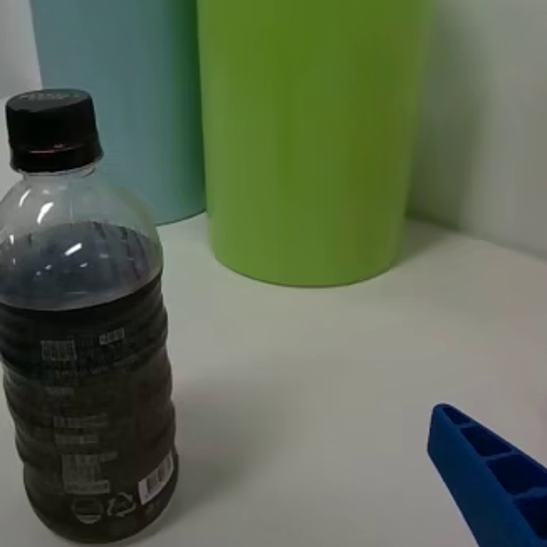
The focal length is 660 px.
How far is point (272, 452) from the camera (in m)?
0.32
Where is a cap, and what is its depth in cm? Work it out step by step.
Pixel: (37, 130)
Edges: (8, 136), (94, 124)
Span in pixels = sqrt((94 - 8)**2 + (136 - 124)**2) = 87 px
True span ~ 2.9 cm
Distance from the camera = focal length * true span / span in pixels = 660 * 2.9 / 87 = 22.0 cm
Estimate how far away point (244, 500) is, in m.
0.30
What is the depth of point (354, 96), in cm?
40.4
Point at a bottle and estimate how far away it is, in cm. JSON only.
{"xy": [71, 286], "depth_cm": 22.3}
